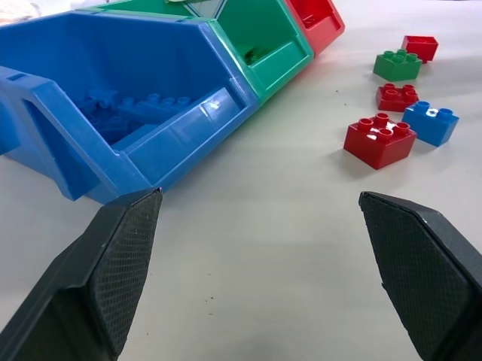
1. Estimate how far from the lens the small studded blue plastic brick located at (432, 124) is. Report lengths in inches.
The camera is 8.4 inches from the small studded blue plastic brick located at (432, 124).
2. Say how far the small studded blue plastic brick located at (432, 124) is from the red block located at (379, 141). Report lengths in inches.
2.2 inches
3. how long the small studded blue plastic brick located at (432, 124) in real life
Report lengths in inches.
It's about 1.4 inches long.
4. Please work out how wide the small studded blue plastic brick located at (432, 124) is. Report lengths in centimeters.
I'd put it at 2.4 centimeters.
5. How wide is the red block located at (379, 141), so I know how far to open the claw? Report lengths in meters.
I'd say 0.046 meters.
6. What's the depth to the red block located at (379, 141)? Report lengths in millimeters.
194 millimeters from the camera.
